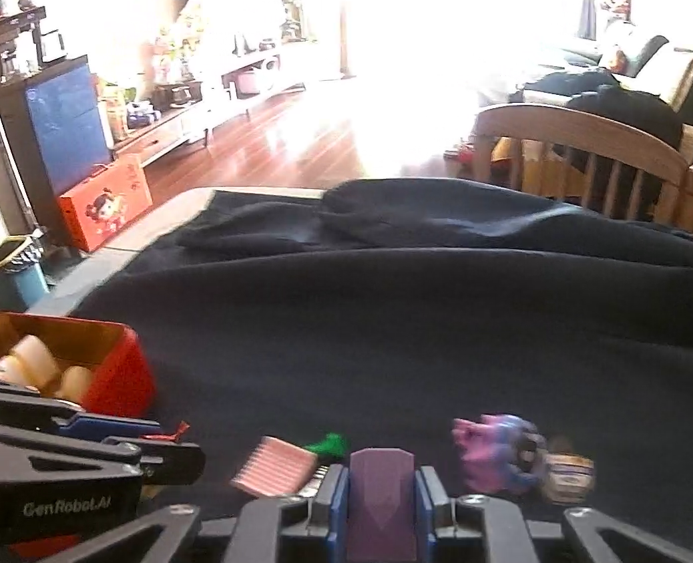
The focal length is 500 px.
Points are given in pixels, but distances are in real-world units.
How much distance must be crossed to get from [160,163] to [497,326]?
2939mm

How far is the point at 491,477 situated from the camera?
26.4cm

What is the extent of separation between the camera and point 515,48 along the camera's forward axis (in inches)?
149.05

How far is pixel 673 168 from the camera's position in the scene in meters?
0.796

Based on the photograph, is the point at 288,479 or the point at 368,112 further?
the point at 368,112

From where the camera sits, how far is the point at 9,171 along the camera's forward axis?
1850mm

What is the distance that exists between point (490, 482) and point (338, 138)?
3.136 m

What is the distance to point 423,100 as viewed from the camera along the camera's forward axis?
3691 millimetres

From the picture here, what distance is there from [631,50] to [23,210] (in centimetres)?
331.5

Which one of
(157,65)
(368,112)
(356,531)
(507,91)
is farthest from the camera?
(368,112)

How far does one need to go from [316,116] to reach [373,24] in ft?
4.716

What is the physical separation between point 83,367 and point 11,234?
205.9cm

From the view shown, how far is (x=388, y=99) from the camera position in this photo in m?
3.905

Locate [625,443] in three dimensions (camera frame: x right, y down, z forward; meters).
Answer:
(0.199, 0.110, 0.302)

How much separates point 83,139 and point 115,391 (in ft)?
7.468

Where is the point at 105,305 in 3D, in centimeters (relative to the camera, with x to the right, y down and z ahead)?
(-25.3, 1.7, 48.1)

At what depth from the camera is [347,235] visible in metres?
0.535

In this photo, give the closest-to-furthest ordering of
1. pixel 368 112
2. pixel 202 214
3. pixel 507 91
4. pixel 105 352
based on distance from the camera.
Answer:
pixel 105 352 → pixel 202 214 → pixel 507 91 → pixel 368 112

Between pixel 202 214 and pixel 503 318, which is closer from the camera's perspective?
pixel 503 318

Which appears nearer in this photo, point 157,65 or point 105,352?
point 105,352

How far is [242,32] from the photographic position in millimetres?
3526

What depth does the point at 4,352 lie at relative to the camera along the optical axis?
1.320 ft

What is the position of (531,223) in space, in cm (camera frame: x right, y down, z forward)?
(17.6, -6.0, 45.8)
